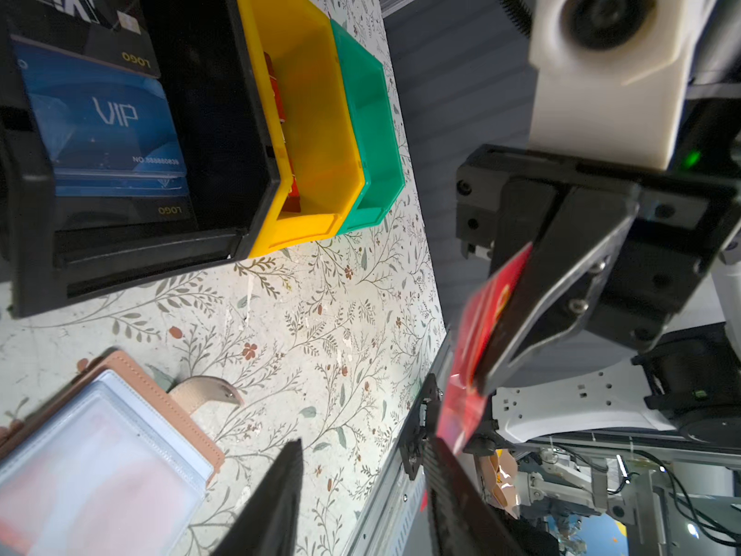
the red card seen at (471,346) lateral side vs the fingertips: Right
the blue VIP card seen at (110,125) lateral side vs the fingertips: Left
the red card seen at (471,346) forward distance from tips along the tool axis: 1.1cm
Vertical direction from the tool axis to the blue VIP card seen at (110,125) in wrist view: Up
forward reach from the fingertips to the blue VIP card seen at (110,125): 12.3cm
